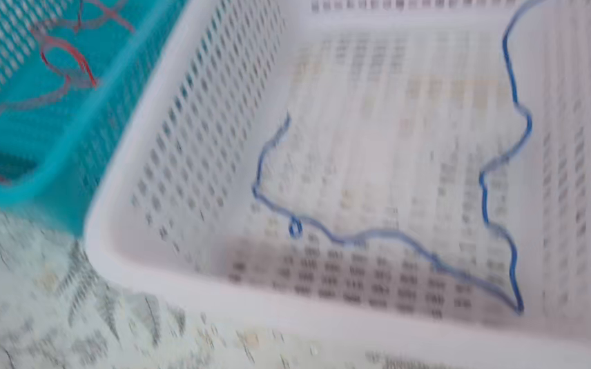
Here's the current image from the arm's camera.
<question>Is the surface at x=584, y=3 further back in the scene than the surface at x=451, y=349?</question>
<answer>yep</answer>
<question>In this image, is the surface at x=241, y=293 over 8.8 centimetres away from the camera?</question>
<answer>yep</answer>
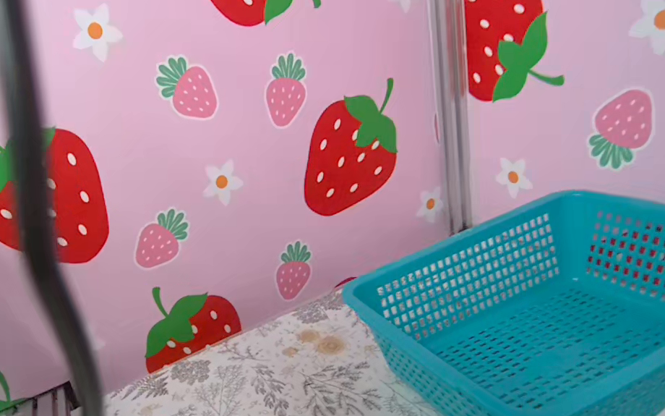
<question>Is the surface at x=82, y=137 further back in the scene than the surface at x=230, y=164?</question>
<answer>nope</answer>
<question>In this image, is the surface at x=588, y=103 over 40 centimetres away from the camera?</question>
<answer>yep</answer>
